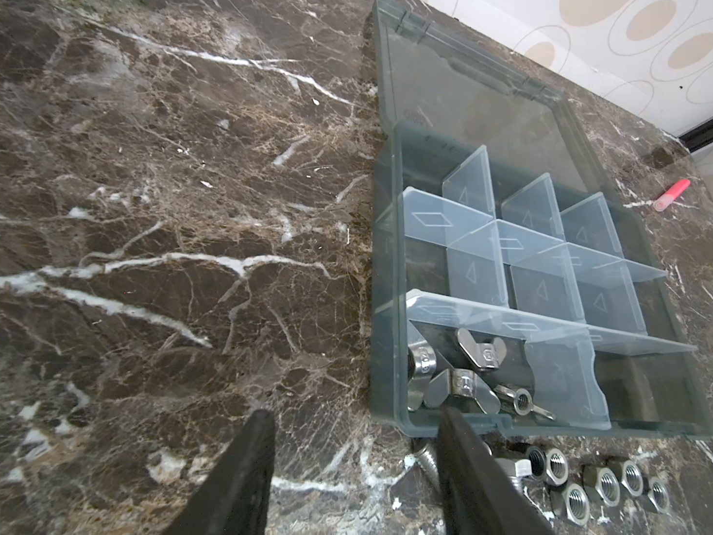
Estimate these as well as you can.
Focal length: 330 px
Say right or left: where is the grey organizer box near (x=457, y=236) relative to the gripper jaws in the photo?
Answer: right
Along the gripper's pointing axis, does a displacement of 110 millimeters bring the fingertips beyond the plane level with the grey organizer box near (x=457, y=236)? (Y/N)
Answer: N
